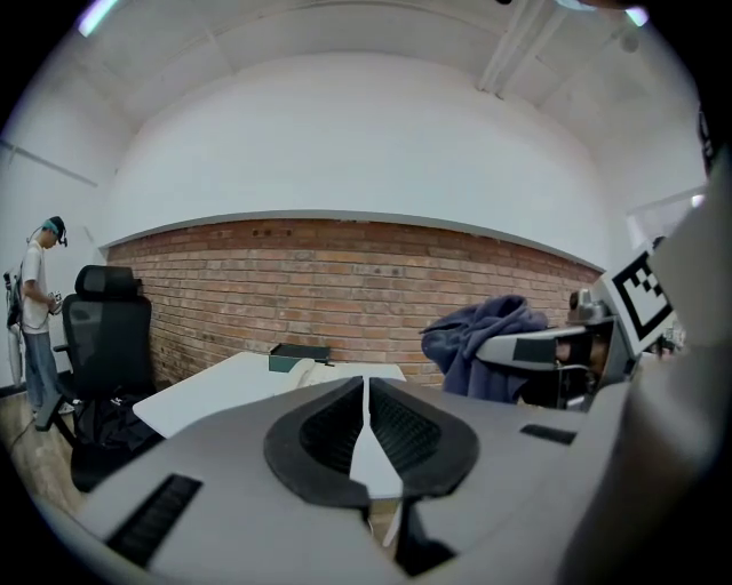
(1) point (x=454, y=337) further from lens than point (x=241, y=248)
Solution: No.
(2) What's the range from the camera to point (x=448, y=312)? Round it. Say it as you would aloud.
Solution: Thirty-two inches.
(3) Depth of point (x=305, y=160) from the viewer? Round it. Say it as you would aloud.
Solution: Twenty-six inches.
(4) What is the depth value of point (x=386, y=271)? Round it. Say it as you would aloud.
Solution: Thirty-two inches.
